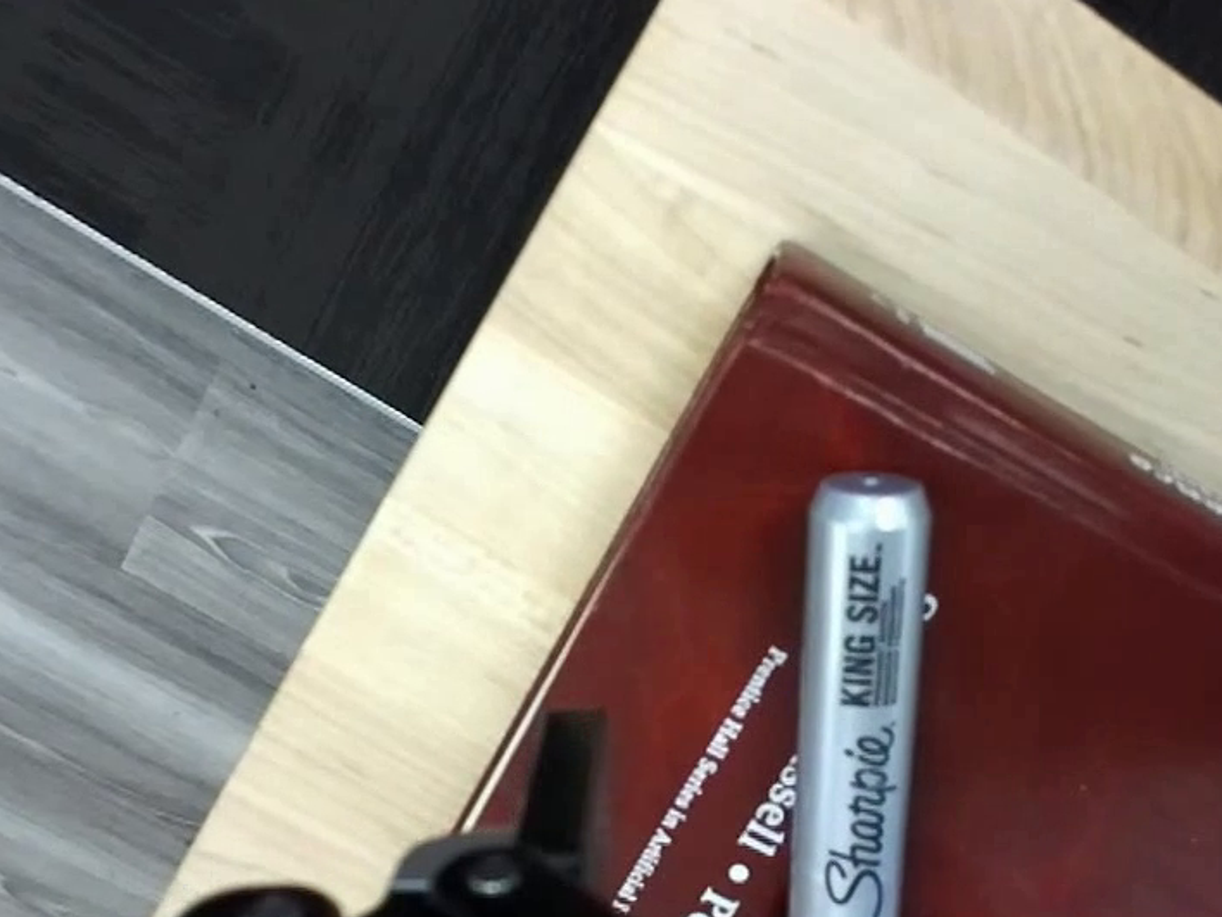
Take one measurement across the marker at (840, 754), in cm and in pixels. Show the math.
Physical size ≈ 2.0 cm
Endpoints: (797, 751), (911, 760)
Size in the image = √((911 - 797)² + (760 - 751)²) = 114 px
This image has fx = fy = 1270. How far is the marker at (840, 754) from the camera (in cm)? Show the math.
Depth = focal length × physical size / size in the image = 1270 × 2.0 / 114 = 22.3 cm
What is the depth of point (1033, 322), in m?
0.251
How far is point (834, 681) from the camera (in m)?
0.217
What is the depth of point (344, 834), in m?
0.293
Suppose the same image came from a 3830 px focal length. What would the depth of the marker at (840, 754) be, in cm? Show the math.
Depth = focal length × physical size / size in the image = 3830 × 2.0 / 114 = 67.2 cm
